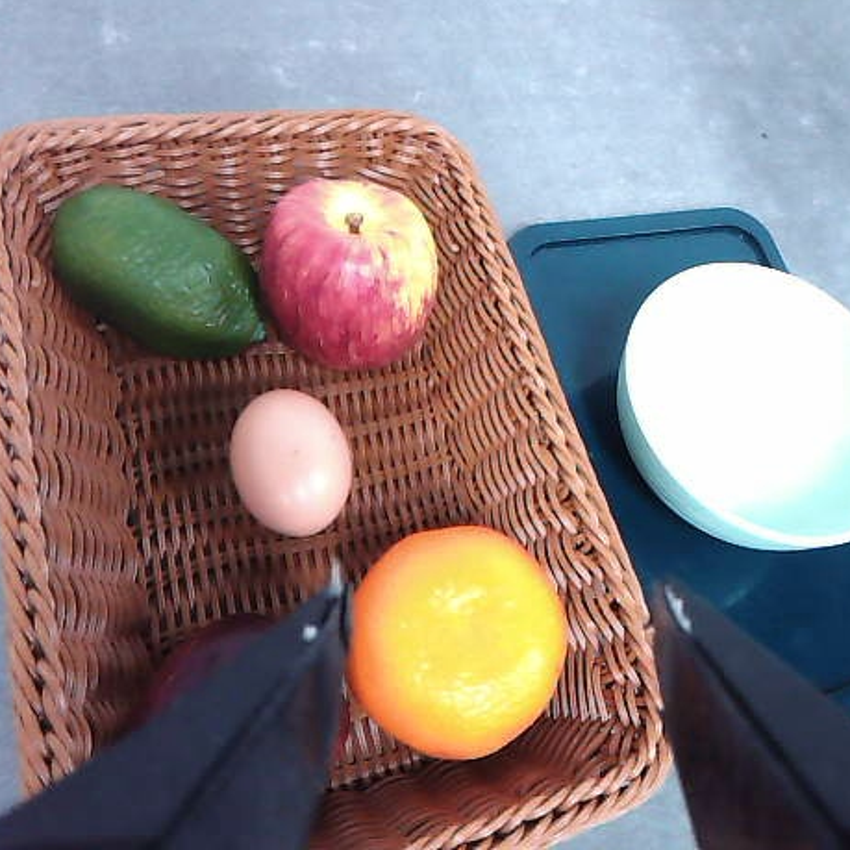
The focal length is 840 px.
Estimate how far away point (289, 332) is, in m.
0.34
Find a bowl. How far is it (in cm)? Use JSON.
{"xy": [769, 423], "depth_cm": 42.3}
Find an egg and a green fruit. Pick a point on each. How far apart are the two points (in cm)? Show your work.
Egg: pixel (287, 452), depth: about 30.7 cm
Green fruit: pixel (139, 262), depth: about 31.1 cm
Offset across the image: about 8.9 cm
Depth offset = 31.1 - 30.7 = 0.4 cm
Straight-line distance = sqrt(offset across the image^2 + depth offset^2) = sqrt(8.9^2 + 0.4^2) = 8.9 cm
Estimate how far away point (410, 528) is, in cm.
35.5
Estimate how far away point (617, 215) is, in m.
0.47
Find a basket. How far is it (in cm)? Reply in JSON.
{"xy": [130, 543], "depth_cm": 31.3}
